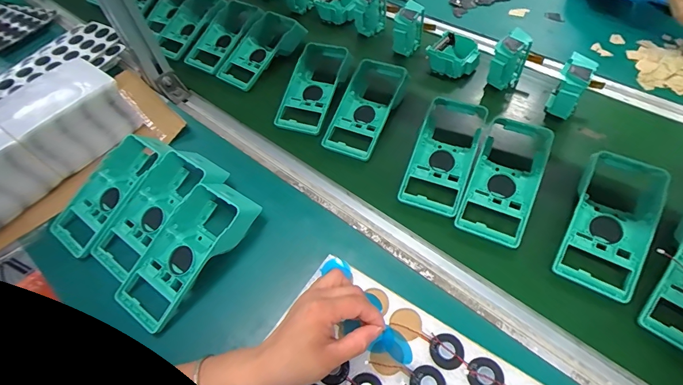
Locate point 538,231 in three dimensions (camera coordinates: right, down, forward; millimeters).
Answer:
(242, 48, 451)

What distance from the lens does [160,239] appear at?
1.531 ft

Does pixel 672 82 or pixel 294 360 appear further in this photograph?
pixel 672 82

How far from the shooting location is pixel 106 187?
540mm

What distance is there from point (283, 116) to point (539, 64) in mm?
437

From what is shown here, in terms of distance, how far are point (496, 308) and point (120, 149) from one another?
1.807 ft

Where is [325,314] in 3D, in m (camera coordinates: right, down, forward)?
(-0.013, 0.104, 0.311)

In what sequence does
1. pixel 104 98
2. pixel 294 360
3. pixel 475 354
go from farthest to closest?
pixel 104 98 → pixel 475 354 → pixel 294 360

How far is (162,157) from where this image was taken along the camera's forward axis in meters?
0.510

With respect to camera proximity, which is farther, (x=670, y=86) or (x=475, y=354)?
(x=670, y=86)

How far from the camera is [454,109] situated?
58.1 centimetres

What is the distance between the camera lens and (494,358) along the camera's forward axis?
14.65 inches

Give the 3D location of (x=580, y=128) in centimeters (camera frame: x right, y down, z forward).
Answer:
(37.2, -10.0, 57.1)

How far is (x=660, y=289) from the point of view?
39.6 cm

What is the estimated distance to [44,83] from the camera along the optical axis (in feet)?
1.886

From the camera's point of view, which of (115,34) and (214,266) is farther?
(115,34)

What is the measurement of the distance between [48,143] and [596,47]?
36.63 inches

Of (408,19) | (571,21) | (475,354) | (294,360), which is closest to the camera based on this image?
(294,360)

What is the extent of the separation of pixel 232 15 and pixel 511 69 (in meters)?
0.562

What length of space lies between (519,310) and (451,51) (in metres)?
0.469

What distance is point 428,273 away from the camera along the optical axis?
0.440 m

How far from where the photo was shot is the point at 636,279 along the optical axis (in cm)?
40.6

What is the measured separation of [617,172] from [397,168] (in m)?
0.289
